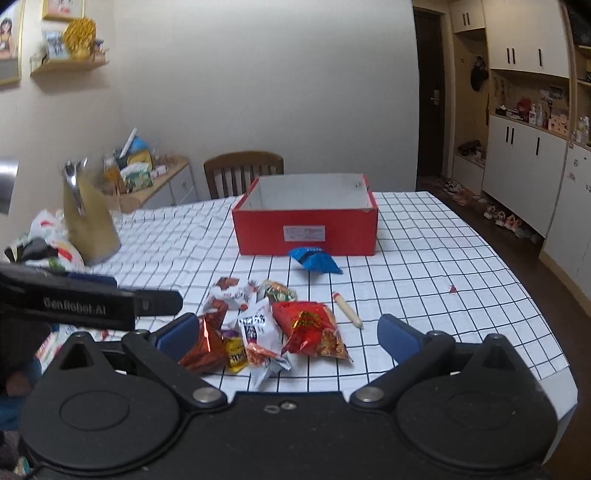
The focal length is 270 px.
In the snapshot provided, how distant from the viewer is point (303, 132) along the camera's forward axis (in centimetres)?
129.9

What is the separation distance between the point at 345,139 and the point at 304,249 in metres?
1.038

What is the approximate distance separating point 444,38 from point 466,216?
2.030 metres

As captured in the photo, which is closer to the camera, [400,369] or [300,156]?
[400,369]

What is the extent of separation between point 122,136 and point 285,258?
127.1 cm

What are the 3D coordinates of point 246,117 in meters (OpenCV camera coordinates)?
(-0.221, -0.669, 1.253)

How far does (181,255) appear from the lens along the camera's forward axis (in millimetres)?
589

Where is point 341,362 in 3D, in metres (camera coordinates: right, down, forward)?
(0.066, 0.143, 0.333)

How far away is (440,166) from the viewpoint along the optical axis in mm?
2838

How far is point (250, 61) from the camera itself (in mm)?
1095

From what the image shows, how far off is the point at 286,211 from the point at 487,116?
8.580 ft

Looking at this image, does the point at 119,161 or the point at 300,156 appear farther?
the point at 300,156

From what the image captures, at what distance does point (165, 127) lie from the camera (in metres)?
1.252

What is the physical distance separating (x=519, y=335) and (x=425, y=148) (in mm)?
3024

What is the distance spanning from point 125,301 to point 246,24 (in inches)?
55.83

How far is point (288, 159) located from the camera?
137.5 centimetres

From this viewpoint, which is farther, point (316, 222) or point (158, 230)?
point (158, 230)

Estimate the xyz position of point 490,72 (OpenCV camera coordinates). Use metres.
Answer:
(1.806, -1.609, 1.572)

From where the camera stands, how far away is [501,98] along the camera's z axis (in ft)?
5.499

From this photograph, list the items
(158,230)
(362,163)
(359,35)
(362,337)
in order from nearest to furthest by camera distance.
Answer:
1. (362,337)
2. (158,230)
3. (359,35)
4. (362,163)

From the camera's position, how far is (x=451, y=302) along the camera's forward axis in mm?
392

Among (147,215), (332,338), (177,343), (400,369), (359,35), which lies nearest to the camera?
(400,369)

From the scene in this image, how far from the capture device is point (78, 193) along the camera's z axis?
0.488 m
